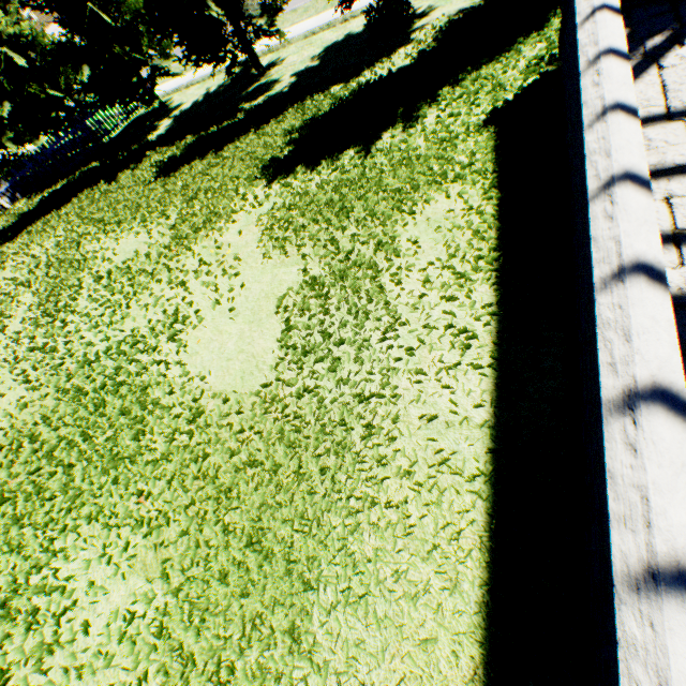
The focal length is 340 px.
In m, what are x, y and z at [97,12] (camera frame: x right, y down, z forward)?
(-8.86, -11.91, 12.35)

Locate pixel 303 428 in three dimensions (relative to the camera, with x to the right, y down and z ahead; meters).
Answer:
(-0.40, 0.87, 3.51)

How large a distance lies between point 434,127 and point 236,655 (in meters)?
7.35

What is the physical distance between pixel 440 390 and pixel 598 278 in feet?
4.96

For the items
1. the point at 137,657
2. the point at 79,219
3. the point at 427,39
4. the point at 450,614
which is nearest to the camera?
the point at 450,614

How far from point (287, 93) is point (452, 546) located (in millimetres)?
12845

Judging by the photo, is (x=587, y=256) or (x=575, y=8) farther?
(x=575, y=8)

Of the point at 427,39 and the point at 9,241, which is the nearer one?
the point at 427,39

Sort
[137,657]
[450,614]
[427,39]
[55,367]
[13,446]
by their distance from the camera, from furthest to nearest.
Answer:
[427,39], [55,367], [13,446], [137,657], [450,614]

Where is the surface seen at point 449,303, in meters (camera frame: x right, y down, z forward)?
(1.14, -0.42, 3.67)

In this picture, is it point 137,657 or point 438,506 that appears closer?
point 438,506

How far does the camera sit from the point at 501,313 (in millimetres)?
3355

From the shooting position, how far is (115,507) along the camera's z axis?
12.7 ft

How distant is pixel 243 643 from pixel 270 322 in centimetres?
325

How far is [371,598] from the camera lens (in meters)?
2.56

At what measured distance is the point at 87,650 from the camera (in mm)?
3197

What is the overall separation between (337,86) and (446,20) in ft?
11.0

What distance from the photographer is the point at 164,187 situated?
8.97 meters

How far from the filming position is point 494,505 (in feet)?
8.45

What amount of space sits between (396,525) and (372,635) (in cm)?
72

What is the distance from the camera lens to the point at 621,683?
138 centimetres

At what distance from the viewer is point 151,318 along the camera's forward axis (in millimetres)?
5637

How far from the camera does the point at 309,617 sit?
8.53 ft
